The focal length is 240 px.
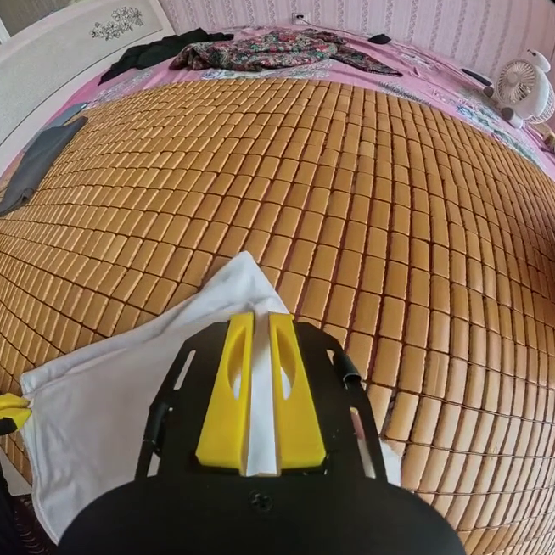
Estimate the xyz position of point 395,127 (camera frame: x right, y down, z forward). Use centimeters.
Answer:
(17.6, -22.9, 30.1)

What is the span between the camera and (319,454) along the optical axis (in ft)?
0.171

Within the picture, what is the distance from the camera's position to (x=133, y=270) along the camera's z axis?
0.212 meters

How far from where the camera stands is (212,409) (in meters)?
0.064

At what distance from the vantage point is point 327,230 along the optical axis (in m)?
0.221

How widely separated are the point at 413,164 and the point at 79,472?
0.493 metres

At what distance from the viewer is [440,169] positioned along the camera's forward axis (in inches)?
10.27

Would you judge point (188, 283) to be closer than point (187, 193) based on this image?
Yes

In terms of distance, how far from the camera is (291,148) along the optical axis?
27.6 centimetres

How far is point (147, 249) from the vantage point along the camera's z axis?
22.2 centimetres

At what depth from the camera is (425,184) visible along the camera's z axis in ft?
0.802

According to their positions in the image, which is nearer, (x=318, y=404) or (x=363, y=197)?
(x=318, y=404)

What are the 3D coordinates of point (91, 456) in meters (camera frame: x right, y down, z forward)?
(-0.162, 0.148, 0.127)

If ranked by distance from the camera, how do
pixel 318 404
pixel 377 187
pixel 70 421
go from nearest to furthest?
pixel 318 404, pixel 70 421, pixel 377 187

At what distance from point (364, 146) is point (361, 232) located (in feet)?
0.480

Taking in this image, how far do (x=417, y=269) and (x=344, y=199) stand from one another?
0.099 meters

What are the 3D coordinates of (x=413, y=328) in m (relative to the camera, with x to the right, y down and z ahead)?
(0.111, 0.038, 0.172)

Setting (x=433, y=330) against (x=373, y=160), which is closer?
(x=433, y=330)

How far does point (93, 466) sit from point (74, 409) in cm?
5.6

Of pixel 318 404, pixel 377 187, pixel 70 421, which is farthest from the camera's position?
pixel 377 187

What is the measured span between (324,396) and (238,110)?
0.413 m

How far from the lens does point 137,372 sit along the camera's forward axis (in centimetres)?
16.1
